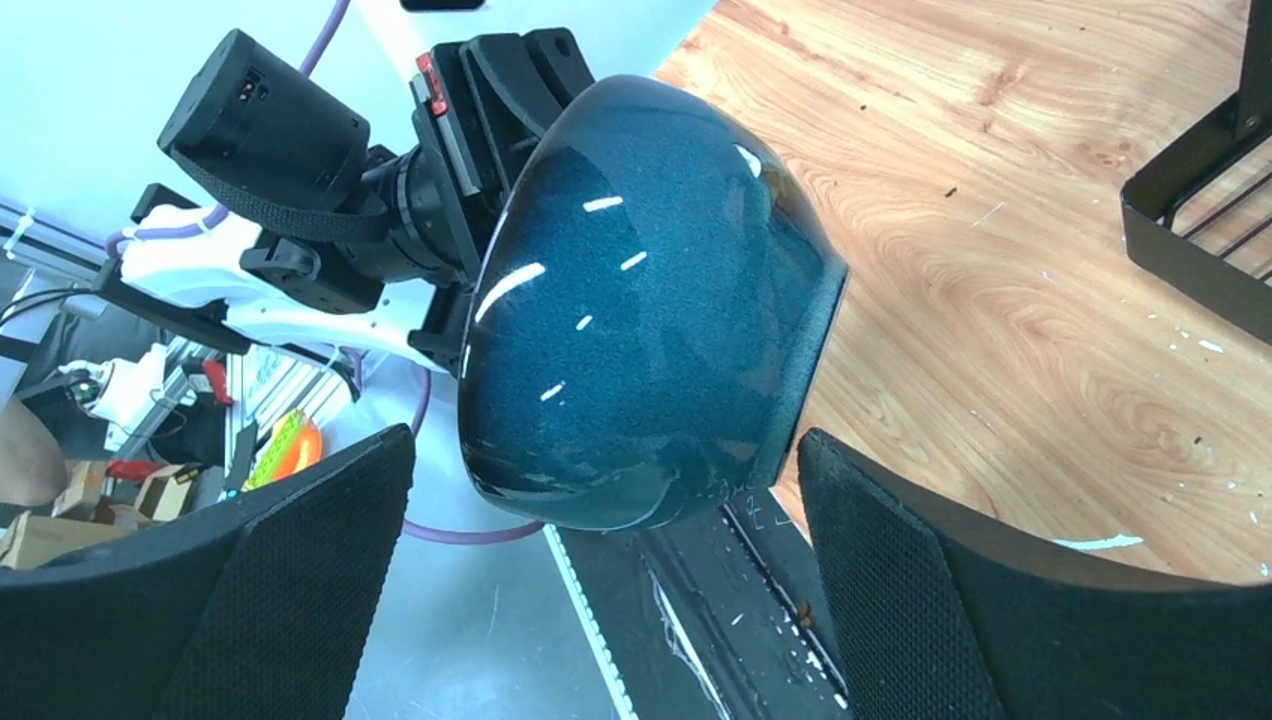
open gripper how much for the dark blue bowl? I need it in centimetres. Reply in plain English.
A grasp on the dark blue bowl requires a jaw opening of about 7.5 centimeters.
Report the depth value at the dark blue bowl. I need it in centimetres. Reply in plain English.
The depth of the dark blue bowl is 12.5 centimeters.
